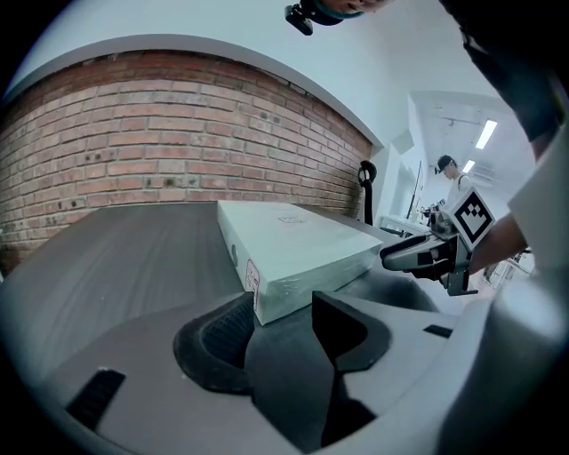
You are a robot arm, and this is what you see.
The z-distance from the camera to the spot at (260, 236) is 14.4 cm.
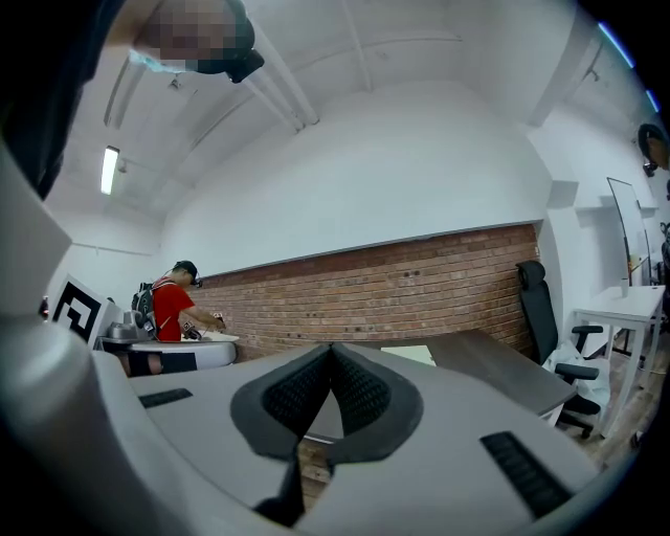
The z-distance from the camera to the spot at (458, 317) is 87.8 cm.
